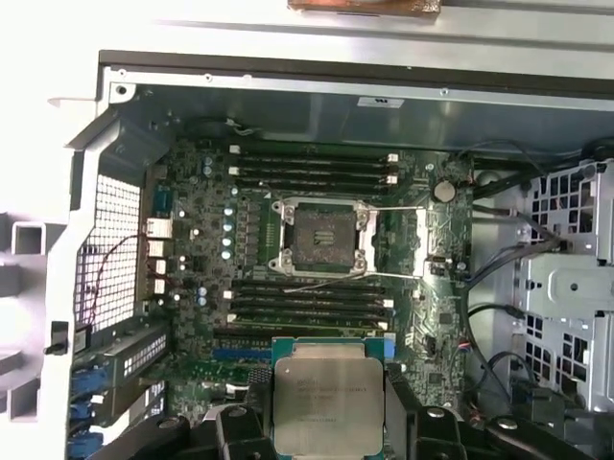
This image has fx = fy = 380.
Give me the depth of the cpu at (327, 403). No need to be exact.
15 cm

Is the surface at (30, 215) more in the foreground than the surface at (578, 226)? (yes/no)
no

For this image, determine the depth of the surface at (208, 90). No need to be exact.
23 cm

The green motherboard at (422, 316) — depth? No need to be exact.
37 cm

